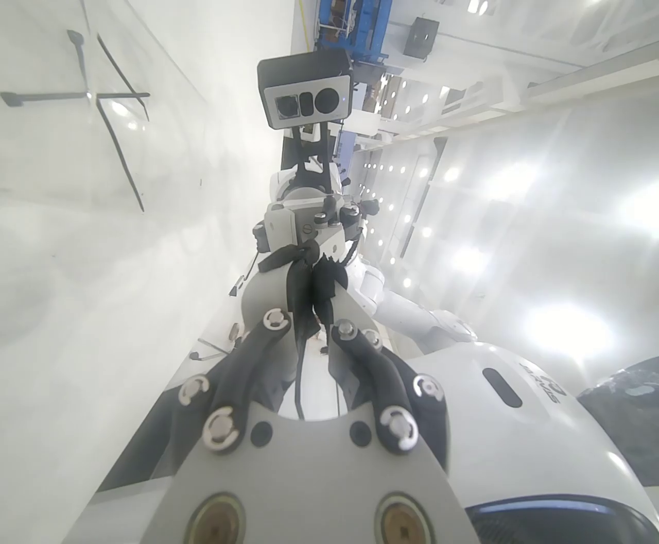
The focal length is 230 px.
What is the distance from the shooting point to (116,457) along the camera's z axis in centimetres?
20.2

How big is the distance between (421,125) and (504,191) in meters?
2.453

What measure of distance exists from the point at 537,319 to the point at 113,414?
501.8 cm

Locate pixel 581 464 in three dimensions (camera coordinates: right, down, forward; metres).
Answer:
(0.333, 0.244, 0.289)

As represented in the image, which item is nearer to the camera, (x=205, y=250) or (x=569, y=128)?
(x=205, y=250)

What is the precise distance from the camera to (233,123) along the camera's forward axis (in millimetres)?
333

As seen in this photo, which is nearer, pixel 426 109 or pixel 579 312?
pixel 579 312

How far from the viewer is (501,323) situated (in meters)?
4.055

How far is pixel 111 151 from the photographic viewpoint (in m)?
0.153

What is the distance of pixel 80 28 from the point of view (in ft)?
0.404

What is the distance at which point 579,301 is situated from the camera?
318.5 centimetres

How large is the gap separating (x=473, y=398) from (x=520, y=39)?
227.16 inches

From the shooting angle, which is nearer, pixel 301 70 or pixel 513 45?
pixel 301 70

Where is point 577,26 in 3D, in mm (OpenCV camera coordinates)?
(3634, -3391, 3196)

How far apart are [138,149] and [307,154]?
14.0 centimetres

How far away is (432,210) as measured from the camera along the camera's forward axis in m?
5.510

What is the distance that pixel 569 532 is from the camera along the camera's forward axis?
0.891 feet

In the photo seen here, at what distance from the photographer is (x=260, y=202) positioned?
1.800 feet

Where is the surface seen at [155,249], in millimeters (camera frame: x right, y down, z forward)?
(-149, -19, 212)

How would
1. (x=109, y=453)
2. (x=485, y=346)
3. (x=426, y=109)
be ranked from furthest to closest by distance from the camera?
1. (x=426, y=109)
2. (x=485, y=346)
3. (x=109, y=453)

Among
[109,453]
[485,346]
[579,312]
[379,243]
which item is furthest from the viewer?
[379,243]

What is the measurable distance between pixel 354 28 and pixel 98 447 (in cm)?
550.3

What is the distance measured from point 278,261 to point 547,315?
4.932 meters
